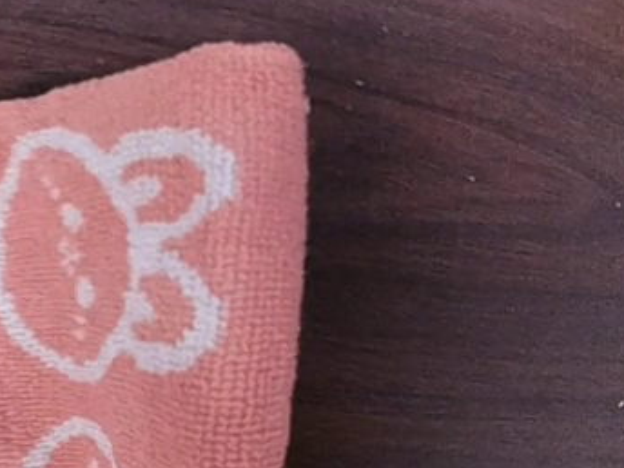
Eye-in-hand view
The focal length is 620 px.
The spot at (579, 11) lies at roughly 16 cm from the camera.
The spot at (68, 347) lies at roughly 11 cm from the camera.
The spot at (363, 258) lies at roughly 14 cm from the camera.
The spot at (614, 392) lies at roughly 16 cm from the camera.
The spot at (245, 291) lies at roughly 9 cm from the camera.
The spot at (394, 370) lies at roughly 14 cm from the camera.
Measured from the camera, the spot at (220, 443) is 8 cm away.
